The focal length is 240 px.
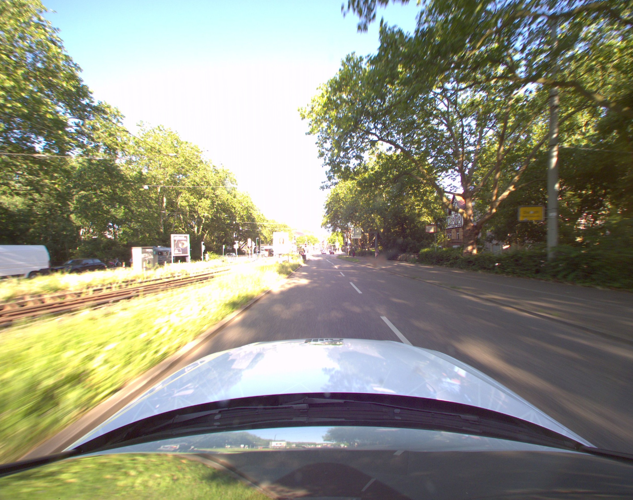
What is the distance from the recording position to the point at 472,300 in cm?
730

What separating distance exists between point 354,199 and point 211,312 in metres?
27.1

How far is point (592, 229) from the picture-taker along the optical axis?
972cm

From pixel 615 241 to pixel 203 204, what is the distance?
4114 cm

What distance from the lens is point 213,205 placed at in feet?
140

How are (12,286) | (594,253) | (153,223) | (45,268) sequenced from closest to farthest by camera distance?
(594,253), (12,286), (45,268), (153,223)

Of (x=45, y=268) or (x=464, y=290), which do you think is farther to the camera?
(x=45, y=268)

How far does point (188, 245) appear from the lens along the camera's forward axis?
22.5m

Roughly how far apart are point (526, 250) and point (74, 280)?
21.8 meters

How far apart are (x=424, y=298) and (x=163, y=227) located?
4547 centimetres

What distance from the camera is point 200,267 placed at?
903 inches

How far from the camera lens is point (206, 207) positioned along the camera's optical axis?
37.9m

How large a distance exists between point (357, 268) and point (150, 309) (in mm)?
16077

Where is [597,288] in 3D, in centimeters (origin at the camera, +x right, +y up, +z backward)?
(925, -132, -793)

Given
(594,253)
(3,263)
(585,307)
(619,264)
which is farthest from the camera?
(3,263)

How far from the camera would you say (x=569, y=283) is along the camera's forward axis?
897 centimetres

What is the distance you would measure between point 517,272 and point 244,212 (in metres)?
47.3

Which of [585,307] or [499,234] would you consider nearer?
[585,307]

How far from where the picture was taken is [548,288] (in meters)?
8.25

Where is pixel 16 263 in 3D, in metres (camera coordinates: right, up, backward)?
(-18.80, -0.92, -14.63)

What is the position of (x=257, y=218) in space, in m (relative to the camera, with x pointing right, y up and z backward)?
(-20.25, 9.58, -75.27)

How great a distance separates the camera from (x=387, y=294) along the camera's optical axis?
8145mm

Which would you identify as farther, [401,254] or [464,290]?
[401,254]
